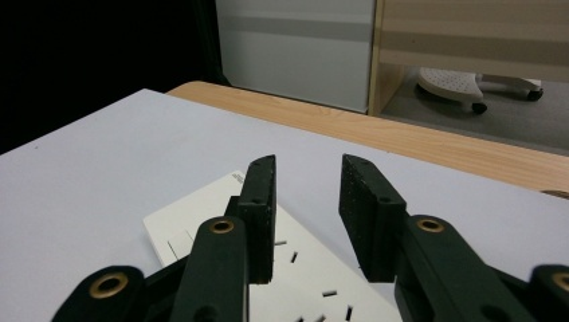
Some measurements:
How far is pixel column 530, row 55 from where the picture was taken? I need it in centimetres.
104.1 cm

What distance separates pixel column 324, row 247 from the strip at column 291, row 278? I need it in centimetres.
2.8 cm

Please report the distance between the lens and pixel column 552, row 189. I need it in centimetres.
25.6 cm

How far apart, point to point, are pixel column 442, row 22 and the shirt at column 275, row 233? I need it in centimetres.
no shirt in view

